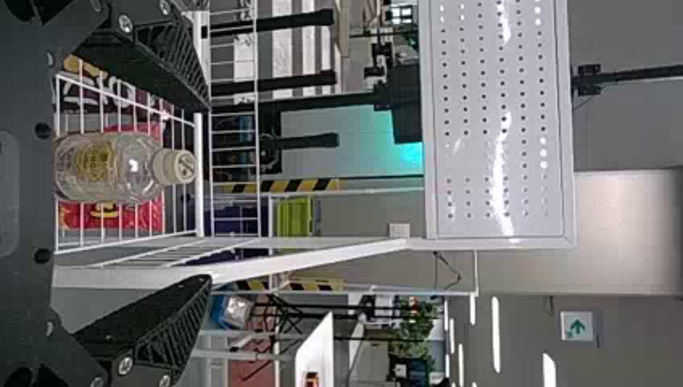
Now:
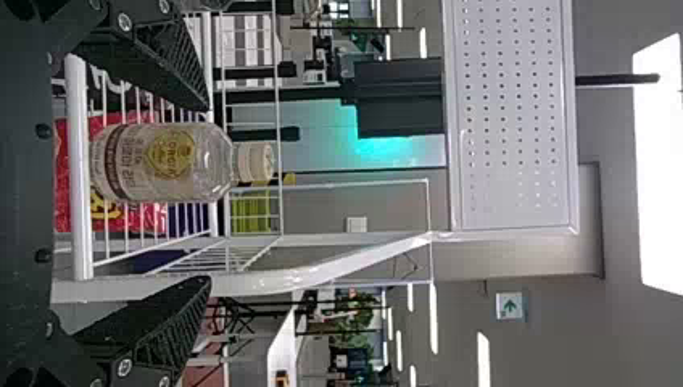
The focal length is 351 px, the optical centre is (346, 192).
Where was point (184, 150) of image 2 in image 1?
[103, 157]
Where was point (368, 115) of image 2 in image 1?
[400, 120]
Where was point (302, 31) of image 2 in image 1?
[361, 39]
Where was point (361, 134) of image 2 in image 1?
[396, 140]
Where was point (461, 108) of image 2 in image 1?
[438, 111]
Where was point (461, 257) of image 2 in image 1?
[513, 269]
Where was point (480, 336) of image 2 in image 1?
[546, 357]
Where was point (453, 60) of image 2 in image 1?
[430, 61]
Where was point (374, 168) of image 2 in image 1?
[419, 174]
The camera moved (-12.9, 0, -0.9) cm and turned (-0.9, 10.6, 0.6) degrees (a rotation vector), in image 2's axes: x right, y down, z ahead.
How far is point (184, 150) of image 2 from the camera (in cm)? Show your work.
In image 1: (103, 157)
Lens distortion: small
Without the rotation = (103, 157) rotated by (0.9, -10.6, -0.6) degrees = (-10, 148)
Parallax in x = -10 - 184 = -194 px
Pixels from centre = -10 - 346 = -356 px
Depth = (focal length * move right - pixels from centre * move ahead) / parallax = (351 * (-12.9) - (-356) * (-0.9)) / (-194) = (-4527.9 - 320.4) / (-194) = -4848.3 / (-194) = 25.0 cm
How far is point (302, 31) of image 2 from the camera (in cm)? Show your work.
In image 1: (361, 39)
Lens distortion: small
Without the rotation = (361, 39) rotated by (0.9, -10.6, -0.6) degrees = (294, 31)
Parallax in x = 294 - 302 = -8 px, too small to triangulate
Depth by eye: about 668.4 cm
